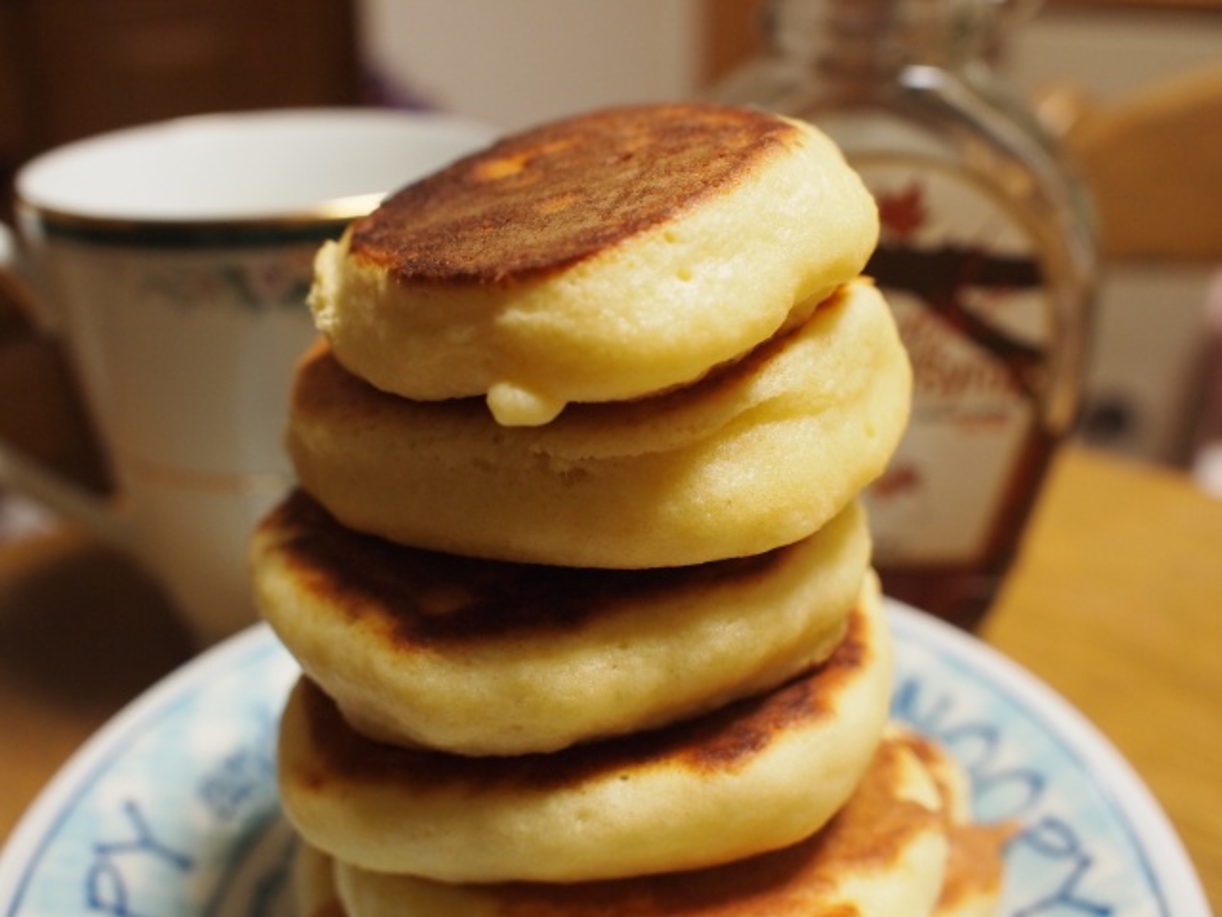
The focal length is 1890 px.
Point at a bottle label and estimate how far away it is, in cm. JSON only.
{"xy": [957, 358], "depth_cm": 39.1}
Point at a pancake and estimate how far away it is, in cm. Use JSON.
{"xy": [621, 453], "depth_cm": 23.9}
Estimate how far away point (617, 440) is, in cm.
23.8
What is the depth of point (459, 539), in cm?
24.9
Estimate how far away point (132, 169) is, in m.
0.412
